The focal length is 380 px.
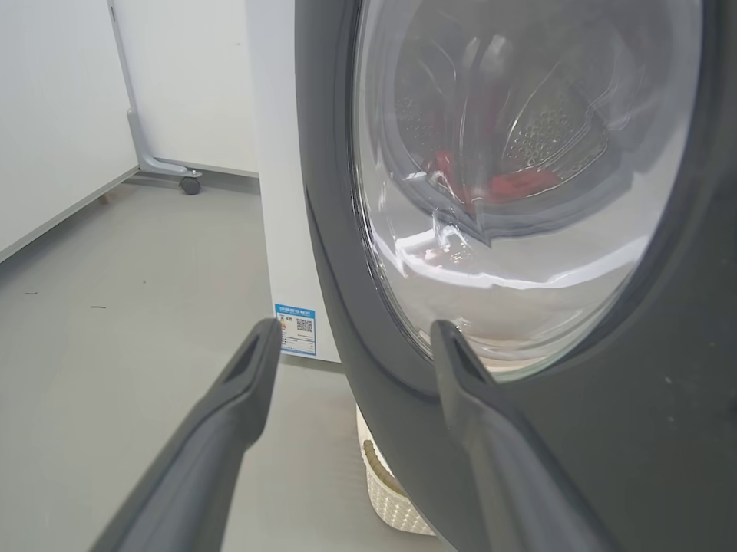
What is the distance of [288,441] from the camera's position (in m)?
0.50

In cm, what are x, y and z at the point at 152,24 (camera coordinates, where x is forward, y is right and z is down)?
(87.6, -51.2, -59.8)

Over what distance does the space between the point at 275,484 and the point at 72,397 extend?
0.29 metres

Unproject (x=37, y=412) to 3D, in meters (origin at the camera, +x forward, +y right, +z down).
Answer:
(0.434, -0.410, 0.169)

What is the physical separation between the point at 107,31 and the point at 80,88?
6.33 inches

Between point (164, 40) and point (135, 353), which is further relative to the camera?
point (164, 40)

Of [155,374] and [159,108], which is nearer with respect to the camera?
[155,374]

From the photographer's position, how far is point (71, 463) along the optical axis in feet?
1.33

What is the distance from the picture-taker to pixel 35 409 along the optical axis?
1.430ft

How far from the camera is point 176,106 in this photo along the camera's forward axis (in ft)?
3.20

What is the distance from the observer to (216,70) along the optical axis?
0.92m

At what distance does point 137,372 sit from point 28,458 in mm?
150

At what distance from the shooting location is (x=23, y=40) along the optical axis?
0.69m

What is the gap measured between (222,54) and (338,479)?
955 mm

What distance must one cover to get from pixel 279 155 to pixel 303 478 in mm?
407

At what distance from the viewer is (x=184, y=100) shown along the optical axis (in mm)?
965

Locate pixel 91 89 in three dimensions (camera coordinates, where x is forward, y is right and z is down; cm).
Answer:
(86.6, -65.4, -44.4)

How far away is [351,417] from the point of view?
54.7 centimetres

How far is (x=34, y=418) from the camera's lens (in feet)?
1.41

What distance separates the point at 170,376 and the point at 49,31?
2.547 feet
